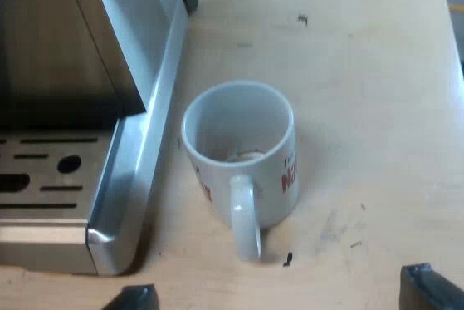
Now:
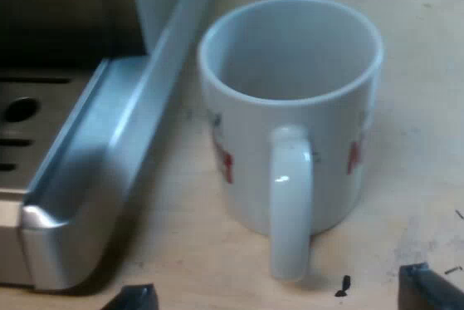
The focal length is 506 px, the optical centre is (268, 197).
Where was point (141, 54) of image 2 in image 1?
[141, 111]
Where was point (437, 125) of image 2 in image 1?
[353, 140]
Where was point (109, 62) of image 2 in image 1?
[121, 121]
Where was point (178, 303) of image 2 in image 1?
[185, 278]
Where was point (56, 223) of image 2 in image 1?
[107, 238]
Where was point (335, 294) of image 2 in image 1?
[283, 265]
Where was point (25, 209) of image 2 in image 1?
[87, 231]
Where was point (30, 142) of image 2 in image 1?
[81, 187]
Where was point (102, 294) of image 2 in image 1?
[138, 274]
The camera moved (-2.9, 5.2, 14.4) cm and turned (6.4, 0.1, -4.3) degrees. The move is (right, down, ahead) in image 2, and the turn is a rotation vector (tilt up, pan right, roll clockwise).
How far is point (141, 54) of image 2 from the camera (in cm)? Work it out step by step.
Match in image 1: (141, 111)
Lens distortion: small
Without the rotation = (141, 111) rotated by (-6.4, -0.1, 4.3) degrees = (146, 159)
Disparity in y = 159 − 54 = 105 px
Pixels from centre = 159 − 197 = -38 px
Depth = (focal length × move down − pixels from centre × move ahead) / disparity = (506 × 5.2 − (-38) × 14.4) / 105 = (2631.2 − (-547.2)) / 105 = 3178.4 / 105 = 30.3 cm
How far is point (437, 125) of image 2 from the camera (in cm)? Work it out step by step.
Match in image 1: (353, 140)
Lens distortion: small
Without the rotation = (353, 140) rotated by (-6.4, -0.1, 4.3) degrees = (354, 203)
Disparity in x = 354 − 437 = -83 px
Pixels from centre = 354 − 268 = 86 px
Depth = (focal length × move right − pixels from centre × move ahead) / disparity = (506 × (-2.9) − 86 × 14.4) / (-83) = (-1467.4 − 1238.4) / (-83) = -2705.8 / (-83) = 32.6 cm
